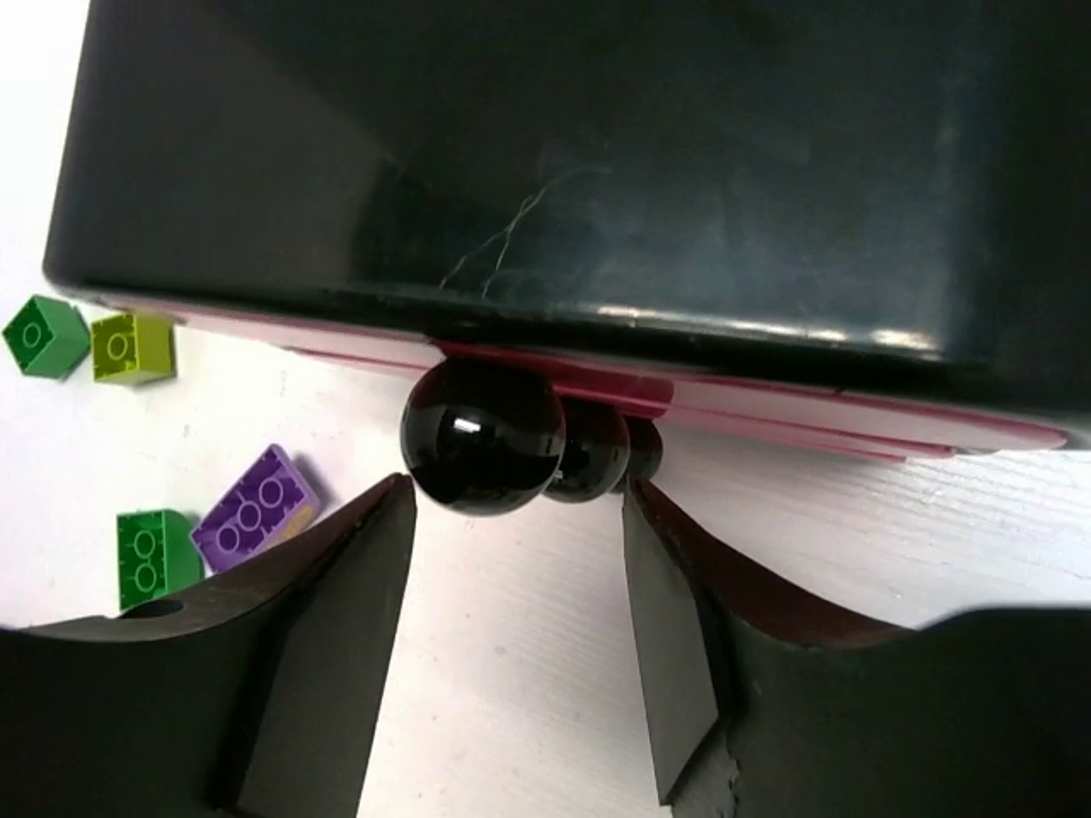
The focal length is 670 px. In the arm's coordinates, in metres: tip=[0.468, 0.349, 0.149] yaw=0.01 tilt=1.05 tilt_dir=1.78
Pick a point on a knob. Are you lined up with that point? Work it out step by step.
Knob: at (483, 425)
Where the gripper would land, going straight down: (517, 493)
Offset right in the picture ~ 0.009 m, ignoring height (the point only appears left of the landing spot because of the viewpoint)
Offset up in the picture ~ 0.010 m
Picture right, in the arm's axes = (cos(yaw), sin(yaw)) = (cos(0.01), sin(0.01)) = (1.000, 0.010)
Picture up, in the arm's axes = (-sin(yaw), cos(yaw)) = (-0.010, 1.000)
Move = offset right * picture right + offset up * picture up = 0.009 * (1.000, 0.010) + 0.010 * (-0.010, 1.000) = (0.009, 0.010) m
Goal = tip + move = (0.468, 0.349) + (0.009, 0.010) = (0.477, 0.359) m
Distance to move = sqrt(0.009**2 + 0.010**2) = 0.013 m
Lined up (within 0.02 m)? 0.013 < 0.02, so yes
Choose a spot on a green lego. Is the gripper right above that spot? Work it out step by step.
Green lego: at (46, 339)
Where the gripper would land, going straight down: (517, 493)
Offset right in the picture ~ -0.316 m
Offset up in the picture ~ 0.084 m
Picture right, in the arm's axes = (cos(yaw), sin(yaw)) = (cos(0.01), sin(0.01)) = (1.000, 0.010)
Picture up, in the arm's axes = (-sin(yaw), cos(yaw)) = (-0.010, 1.000)
Move = offset right * picture right + offset up * picture up = -0.316 * (1.000, 0.010) + 0.084 * (-0.010, 1.000) = (-0.317, 0.081) m
Goal = tip + move = (0.468, 0.349) + (-0.317, 0.081) = (0.151, 0.430) m
Distance to move = sqrt((-0.317)**2 + 0.081**2) = 0.327 m
Lined up (within 0.02 m)? 0.327 >= 0.02, so no
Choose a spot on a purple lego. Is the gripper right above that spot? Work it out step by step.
Purple lego: at (270, 503)
Where the gripper would land, going straight down: (517, 493)
Offset right in the picture ~ -0.161 m
Offset up in the picture ~ -0.002 m
Picture right, in the arm's axes = (cos(yaw), sin(yaw)) = (cos(0.01), sin(0.01)) = (1.000, 0.010)
Picture up, in the arm's axes = (-sin(yaw), cos(yaw)) = (-0.010, 1.000)
Move = offset right * picture right + offset up * picture up = -0.161 * (1.000, 0.010) + (-0.002) * (-0.010, 1.000) = (-0.161, -0.004) m
Goal = tip + move = (0.468, 0.349) + (-0.161, -0.004) = (0.307, 0.345) m
Distance to move = sqrt((-0.161)**2 + (-0.004)**2) = 0.161 m
Lined up (within 0.02 m)? 0.161 >= 0.02, so no
